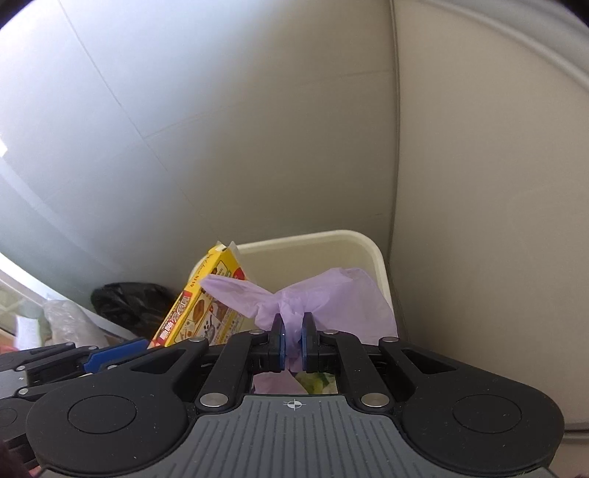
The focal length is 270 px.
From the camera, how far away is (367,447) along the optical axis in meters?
0.043

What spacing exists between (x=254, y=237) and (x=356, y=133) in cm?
27.7

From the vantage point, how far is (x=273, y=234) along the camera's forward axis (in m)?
0.530

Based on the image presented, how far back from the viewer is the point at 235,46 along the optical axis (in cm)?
24.1

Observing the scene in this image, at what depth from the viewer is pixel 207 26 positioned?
213 millimetres

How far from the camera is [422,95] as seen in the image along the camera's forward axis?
235mm

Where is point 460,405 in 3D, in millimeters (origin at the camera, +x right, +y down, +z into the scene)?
(38, 35, 49)

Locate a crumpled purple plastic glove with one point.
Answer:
[323,294]

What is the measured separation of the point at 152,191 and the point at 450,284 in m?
0.460

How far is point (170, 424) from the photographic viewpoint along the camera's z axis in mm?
46

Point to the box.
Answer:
[198,313]

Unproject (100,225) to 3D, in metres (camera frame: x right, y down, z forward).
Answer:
(-0.399, -0.058, 0.454)

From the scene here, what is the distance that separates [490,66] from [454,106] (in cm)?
7.1

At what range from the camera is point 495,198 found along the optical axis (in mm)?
163

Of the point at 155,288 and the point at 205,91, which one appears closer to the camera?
the point at 205,91

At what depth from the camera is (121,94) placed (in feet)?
0.848

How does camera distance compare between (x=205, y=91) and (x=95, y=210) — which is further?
(x=95, y=210)

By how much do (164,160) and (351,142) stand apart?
0.276 metres

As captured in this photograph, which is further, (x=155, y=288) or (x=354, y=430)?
(x=155, y=288)
